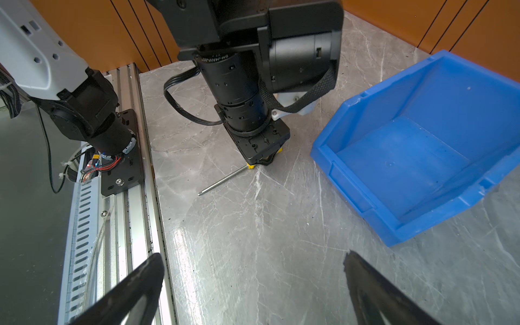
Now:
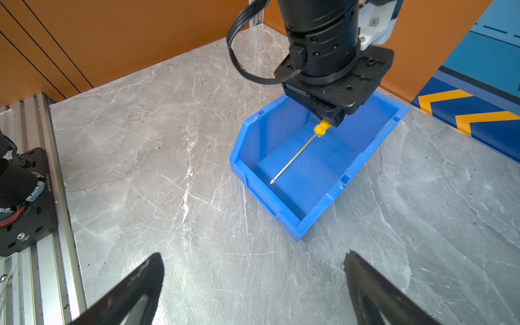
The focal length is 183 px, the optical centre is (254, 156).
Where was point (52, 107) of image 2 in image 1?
[141, 75]
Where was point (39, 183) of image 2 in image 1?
[132, 139]
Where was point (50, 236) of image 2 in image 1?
[139, 186]
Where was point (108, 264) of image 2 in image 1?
[186, 222]
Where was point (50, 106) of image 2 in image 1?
[139, 74]
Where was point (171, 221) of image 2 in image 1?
[243, 195]
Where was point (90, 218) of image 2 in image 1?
[171, 178]
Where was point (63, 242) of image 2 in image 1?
[148, 194]
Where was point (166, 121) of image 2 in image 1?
hidden
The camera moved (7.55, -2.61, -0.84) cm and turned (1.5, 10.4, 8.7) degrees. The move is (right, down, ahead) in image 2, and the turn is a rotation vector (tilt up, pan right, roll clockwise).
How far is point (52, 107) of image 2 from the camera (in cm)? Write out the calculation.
In image 1: (141, 75)
Lens distortion: small, but non-square pixels can throw off triangulation
Depth by eye ≈ 46.1 cm
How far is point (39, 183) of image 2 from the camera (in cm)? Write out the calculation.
In image 1: (132, 139)
Lens distortion: small
With the camera's turn undone = (132, 139) rotated by (-1.5, -10.4, -8.7) degrees = (76, 166)
Parallax in x = 76 − 39 = 37 px
Pixels from centre = 76 − 254 = -178 px
Depth = (focal length × move right − pixels from centre × move ahead) ÷ parallax = (183 × 7.55 − (-178) × (-0.84)) ÷ 37 = (1381.65 − 149.52) ÷ 37 = 1232.13 ÷ 37 = 33.3 cm
